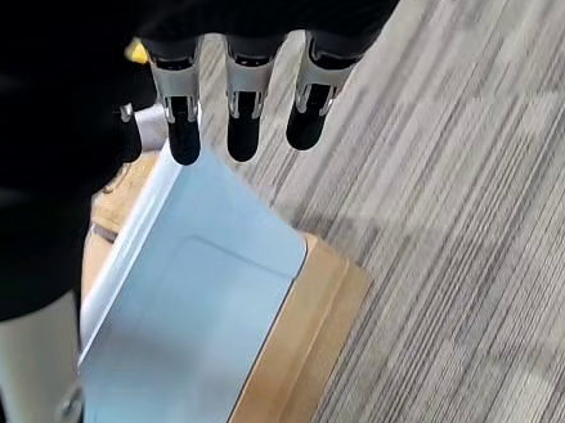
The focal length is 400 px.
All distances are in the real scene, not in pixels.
Question: Tell me the distance between the spot at column 133, row 324 and the spot at column 480, row 80. Roughly is fine.
Answer: Approx. 72 cm

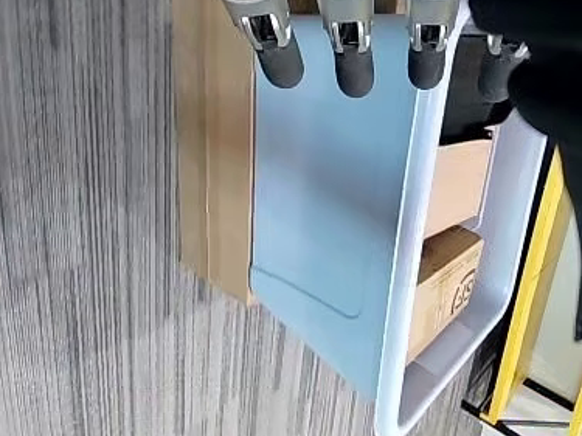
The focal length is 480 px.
Question: Tell me the distance between the spot at column 38, row 419 and the spot at column 205, row 416. Roughly is fine.
Answer: Approx. 29 cm

